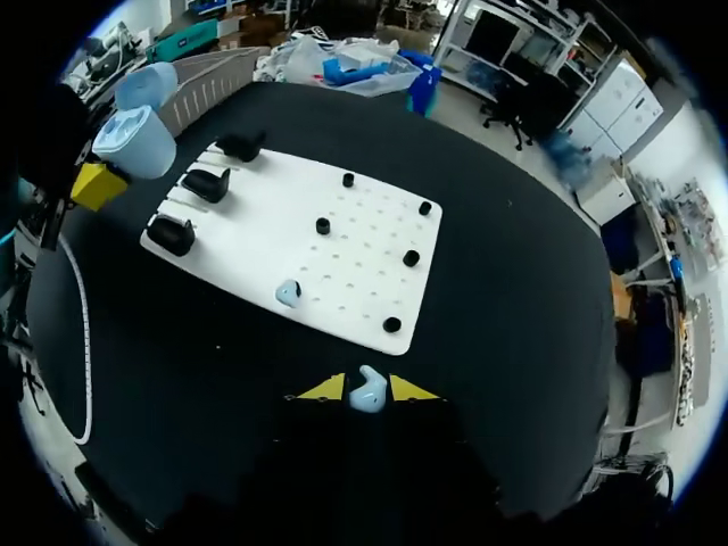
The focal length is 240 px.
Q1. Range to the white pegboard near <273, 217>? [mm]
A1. 199

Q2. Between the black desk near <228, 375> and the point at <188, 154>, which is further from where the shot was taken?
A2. point at <188, 154>

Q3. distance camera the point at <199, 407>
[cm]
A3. 14.4

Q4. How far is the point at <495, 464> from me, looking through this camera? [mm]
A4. 163

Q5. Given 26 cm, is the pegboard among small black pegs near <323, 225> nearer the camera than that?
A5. Yes

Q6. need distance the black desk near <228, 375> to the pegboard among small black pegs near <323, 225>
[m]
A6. 0.148

